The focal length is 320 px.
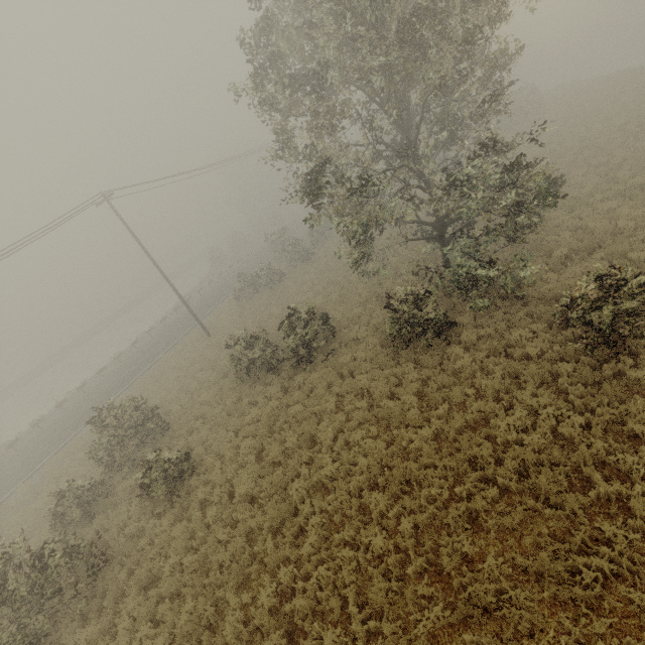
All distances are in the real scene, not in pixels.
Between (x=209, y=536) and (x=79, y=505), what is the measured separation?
770cm

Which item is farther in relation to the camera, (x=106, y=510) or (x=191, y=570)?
(x=106, y=510)

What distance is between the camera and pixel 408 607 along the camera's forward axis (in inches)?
274

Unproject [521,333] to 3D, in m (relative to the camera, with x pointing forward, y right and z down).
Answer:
(10.98, 6.77, 0.36)

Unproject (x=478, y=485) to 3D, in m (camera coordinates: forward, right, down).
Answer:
(8.08, 3.90, 4.08)

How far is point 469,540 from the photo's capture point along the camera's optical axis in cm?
743

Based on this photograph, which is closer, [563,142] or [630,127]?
[630,127]

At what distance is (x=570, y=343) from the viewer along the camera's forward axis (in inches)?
392

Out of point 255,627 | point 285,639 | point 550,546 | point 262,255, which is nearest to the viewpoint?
point 550,546

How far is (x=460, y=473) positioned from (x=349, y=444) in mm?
3811

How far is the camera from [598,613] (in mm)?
5699

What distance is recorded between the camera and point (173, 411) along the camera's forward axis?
60.5 ft

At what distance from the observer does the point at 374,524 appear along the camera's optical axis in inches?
330

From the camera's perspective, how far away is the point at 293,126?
43.8 feet

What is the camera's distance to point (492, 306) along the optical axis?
42.4 feet

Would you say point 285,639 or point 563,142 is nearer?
point 285,639

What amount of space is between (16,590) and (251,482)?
6.88 m

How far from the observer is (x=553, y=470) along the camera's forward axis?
7.64m

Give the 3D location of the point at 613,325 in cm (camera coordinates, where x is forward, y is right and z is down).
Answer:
(983, 886, 8)

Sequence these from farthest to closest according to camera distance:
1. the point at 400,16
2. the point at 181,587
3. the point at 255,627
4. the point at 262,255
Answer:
1. the point at 262,255
2. the point at 400,16
3. the point at 181,587
4. the point at 255,627
